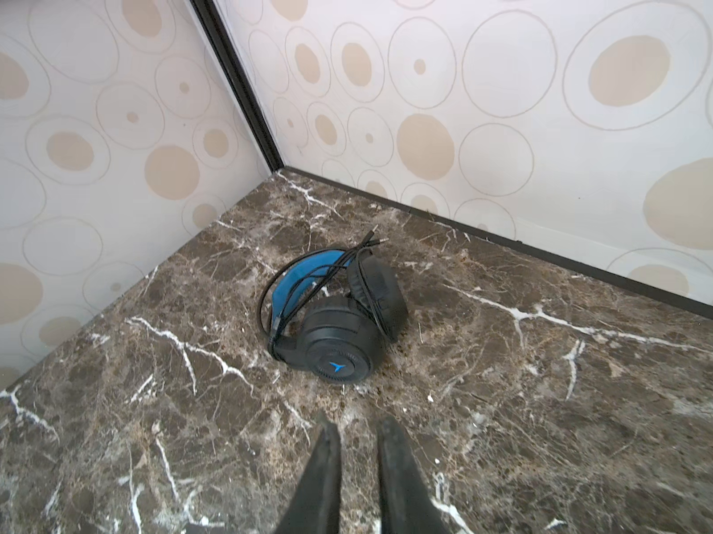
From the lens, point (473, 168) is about 44.5 centimeters away.
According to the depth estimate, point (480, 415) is 31.6 centimeters from the camera.
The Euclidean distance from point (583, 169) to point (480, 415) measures 29.2 centimeters.
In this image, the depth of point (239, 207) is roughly 67.6 centimeters.
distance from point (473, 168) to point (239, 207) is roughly 49.5 centimeters
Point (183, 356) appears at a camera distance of 45.4 centimeters.
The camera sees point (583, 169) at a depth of 35.2 centimeters.
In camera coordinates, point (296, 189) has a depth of 66.7 centimeters.
